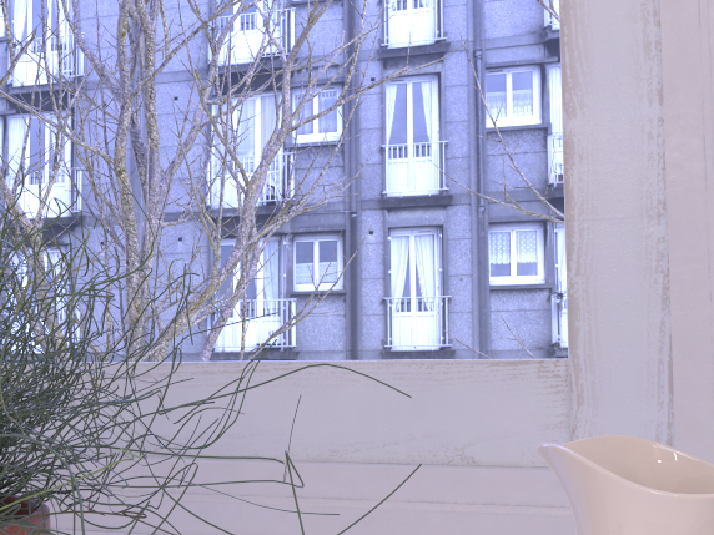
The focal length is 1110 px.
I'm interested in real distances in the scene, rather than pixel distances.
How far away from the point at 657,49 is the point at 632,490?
76 cm

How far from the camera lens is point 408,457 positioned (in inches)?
46.4

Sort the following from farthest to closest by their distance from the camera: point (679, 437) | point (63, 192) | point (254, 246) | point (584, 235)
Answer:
point (63, 192), point (254, 246), point (584, 235), point (679, 437)

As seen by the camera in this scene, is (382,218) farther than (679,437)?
Yes

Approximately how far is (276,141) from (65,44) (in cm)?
259

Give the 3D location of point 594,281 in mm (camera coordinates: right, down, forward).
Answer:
(242, 14, 1127)

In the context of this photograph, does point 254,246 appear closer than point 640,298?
No

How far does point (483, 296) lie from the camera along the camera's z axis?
4.53 meters

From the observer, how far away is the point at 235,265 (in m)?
3.13

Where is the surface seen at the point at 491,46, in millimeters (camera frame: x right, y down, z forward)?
(559, -921, 4603)

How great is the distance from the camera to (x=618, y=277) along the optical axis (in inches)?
44.1

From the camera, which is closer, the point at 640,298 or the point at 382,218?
the point at 640,298

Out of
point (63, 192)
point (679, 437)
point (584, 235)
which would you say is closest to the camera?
point (679, 437)

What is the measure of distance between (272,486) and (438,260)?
11.3 ft

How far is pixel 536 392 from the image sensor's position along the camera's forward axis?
1139 mm

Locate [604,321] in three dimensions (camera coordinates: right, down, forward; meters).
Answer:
(0.25, 0.05, 1.12)

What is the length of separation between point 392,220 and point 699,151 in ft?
11.9

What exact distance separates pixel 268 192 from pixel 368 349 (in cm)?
83

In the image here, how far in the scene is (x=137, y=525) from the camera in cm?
123

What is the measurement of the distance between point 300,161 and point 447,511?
3815 mm

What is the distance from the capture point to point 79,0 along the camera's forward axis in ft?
17.4

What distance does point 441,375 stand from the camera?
1.17 metres

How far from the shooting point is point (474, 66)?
15.2 feet
